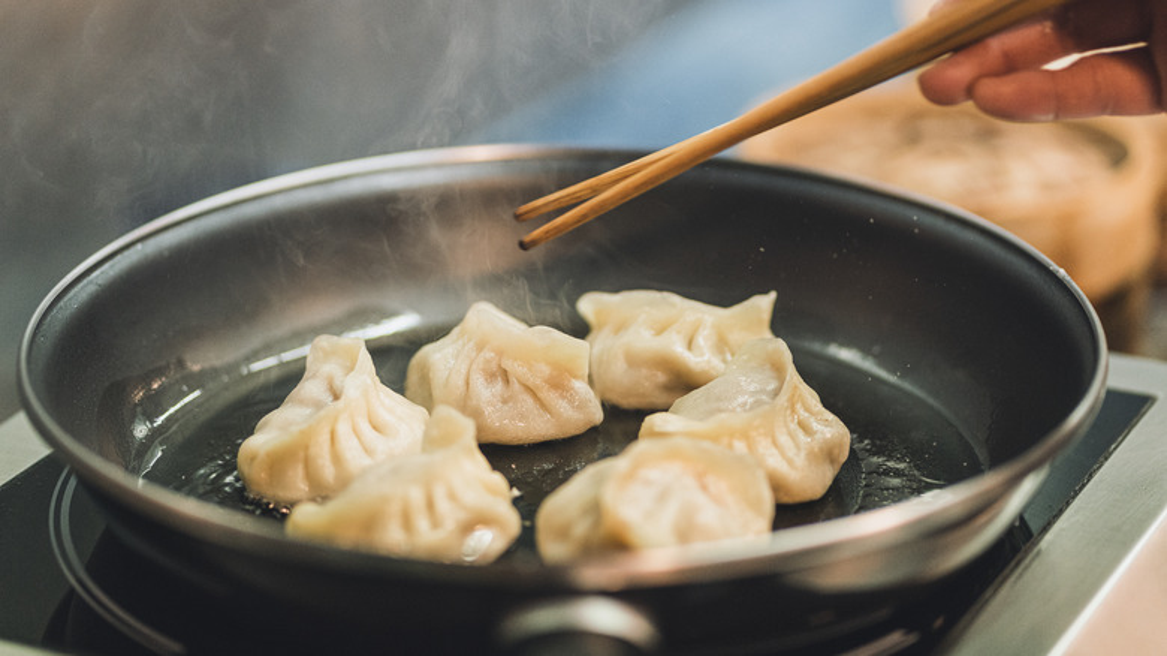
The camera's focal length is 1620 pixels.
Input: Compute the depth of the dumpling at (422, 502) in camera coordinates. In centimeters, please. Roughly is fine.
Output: 41 cm
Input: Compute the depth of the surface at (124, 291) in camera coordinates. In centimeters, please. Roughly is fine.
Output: 49 cm
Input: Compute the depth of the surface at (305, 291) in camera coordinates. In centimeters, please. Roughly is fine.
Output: 55 cm
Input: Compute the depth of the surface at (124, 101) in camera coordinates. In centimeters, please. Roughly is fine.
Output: 54 cm
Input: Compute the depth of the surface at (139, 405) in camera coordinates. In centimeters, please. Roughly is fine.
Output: 49 cm
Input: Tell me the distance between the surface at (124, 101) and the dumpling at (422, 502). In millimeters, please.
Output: 208 mm
